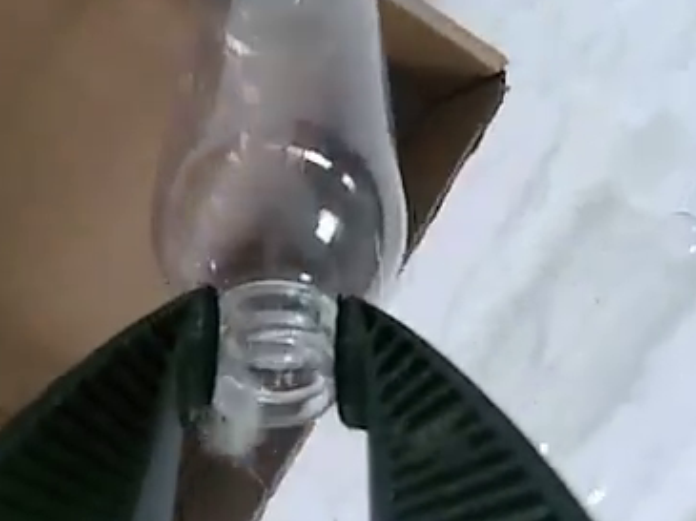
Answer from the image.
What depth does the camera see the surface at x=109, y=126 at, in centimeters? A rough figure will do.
24 centimeters
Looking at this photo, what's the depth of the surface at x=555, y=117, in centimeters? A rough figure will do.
25 centimeters
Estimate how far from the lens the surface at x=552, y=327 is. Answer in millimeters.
267 millimeters
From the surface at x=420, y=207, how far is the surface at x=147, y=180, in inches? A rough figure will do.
3 inches
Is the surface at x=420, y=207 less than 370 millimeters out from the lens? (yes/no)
yes
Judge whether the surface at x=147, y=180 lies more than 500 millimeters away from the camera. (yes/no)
no
